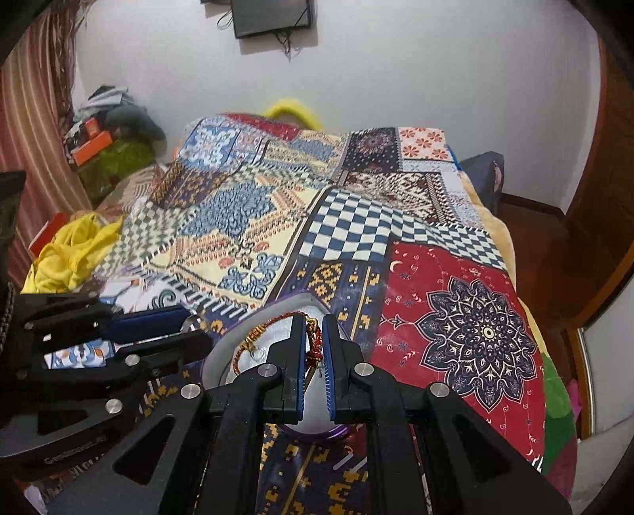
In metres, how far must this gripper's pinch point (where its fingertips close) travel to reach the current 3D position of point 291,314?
0.033

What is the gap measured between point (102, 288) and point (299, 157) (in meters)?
0.429

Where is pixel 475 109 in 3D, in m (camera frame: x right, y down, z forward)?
(0.893, -0.819, 0.891)

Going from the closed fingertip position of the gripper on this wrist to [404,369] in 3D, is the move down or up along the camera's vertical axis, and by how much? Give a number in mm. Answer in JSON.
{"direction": "down", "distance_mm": 35}

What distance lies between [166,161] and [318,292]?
180.8 cm

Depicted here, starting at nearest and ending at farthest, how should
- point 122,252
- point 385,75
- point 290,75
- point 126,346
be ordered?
point 126,346, point 122,252, point 385,75, point 290,75

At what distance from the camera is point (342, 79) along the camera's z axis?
0.970 metres

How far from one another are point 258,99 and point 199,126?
2.654 ft

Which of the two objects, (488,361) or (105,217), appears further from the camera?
(105,217)

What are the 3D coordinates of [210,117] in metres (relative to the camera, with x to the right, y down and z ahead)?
(-0.263, -0.386, 0.534)

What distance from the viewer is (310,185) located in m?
0.323

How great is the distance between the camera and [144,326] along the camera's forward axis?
11.5 centimetres

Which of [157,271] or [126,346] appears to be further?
[157,271]

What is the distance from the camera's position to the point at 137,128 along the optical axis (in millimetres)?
1119

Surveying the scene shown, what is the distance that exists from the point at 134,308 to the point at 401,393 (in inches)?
9.10

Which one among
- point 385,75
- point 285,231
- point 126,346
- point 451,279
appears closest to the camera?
point 126,346

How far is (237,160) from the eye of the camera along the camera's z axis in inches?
19.50

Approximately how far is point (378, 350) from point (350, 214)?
0.525 feet

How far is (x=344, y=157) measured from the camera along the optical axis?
0.567m

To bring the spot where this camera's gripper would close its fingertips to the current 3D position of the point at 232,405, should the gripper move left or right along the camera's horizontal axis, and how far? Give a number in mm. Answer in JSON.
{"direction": "left", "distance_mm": 23}

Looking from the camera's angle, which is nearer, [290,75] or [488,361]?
[488,361]

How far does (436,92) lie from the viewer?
2.943ft

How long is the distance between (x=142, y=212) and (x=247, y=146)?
0.892 feet

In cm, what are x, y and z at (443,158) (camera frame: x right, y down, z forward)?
(31.5, -24.2, 47.1)

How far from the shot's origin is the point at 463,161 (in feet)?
3.543

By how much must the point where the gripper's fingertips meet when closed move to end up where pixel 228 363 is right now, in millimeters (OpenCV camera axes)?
(-54, 30, 16)

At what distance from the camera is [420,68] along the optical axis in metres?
0.828
